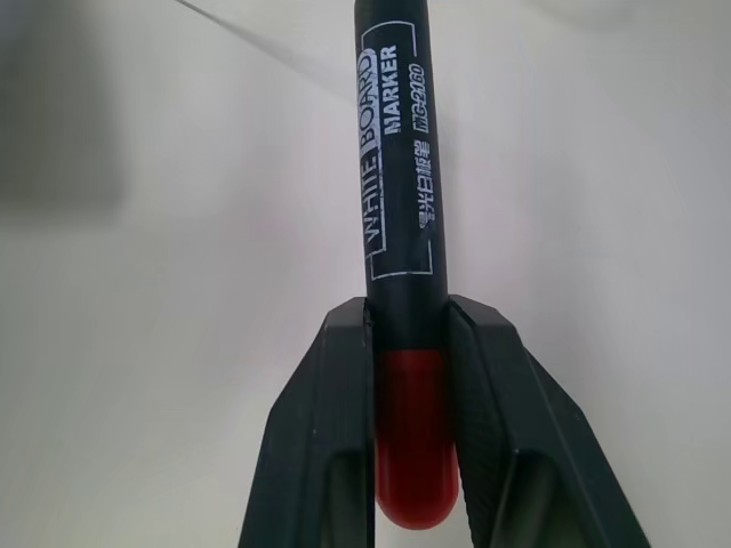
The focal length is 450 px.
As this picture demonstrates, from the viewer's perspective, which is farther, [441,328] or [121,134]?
[121,134]

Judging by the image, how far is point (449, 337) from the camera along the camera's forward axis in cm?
8.8

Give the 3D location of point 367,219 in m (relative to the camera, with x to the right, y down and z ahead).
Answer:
(0.002, -0.011, 0.092)

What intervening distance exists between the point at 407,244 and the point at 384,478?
0.148ft

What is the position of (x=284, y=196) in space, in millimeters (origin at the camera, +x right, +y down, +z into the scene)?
(-26, -27, 158)

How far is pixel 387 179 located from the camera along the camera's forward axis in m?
0.09

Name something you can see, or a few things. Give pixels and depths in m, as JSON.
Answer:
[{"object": "red marker", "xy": [400, 230], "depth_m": 0.088}]

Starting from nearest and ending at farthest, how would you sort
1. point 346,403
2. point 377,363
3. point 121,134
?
1. point 346,403
2. point 377,363
3. point 121,134

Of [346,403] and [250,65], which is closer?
[346,403]

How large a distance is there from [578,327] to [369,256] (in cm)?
10.8

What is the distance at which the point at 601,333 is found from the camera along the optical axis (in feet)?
0.54

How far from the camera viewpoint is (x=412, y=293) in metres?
0.09

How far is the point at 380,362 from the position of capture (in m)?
0.09

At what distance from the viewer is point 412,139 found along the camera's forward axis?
8.9 cm

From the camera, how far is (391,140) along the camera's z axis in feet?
0.29

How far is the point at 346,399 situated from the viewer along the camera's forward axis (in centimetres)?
6.3

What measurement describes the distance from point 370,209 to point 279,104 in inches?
4.09

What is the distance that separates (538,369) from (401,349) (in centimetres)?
2.5
